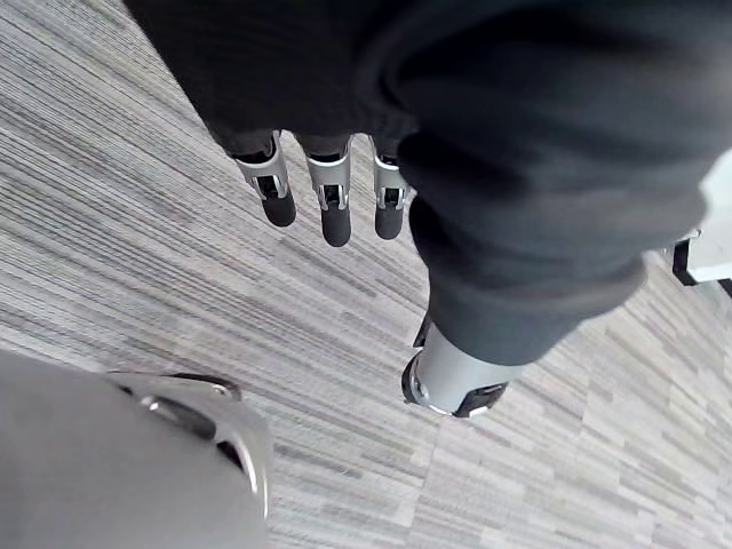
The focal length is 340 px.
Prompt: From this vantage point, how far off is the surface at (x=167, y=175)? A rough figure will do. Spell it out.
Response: Fifty centimetres

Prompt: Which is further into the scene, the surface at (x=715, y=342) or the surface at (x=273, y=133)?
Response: The surface at (x=715, y=342)

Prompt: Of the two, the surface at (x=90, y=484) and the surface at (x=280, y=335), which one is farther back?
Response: The surface at (x=280, y=335)

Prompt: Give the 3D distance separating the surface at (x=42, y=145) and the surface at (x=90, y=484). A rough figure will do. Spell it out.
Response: Forty-nine centimetres

